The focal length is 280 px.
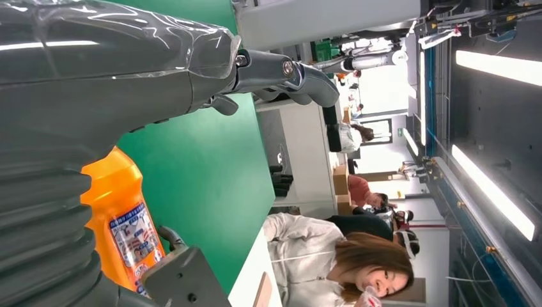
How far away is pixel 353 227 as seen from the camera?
190.3 cm

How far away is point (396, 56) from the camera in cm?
137.8

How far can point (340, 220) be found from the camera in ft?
6.411

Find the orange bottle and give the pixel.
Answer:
(124,224)
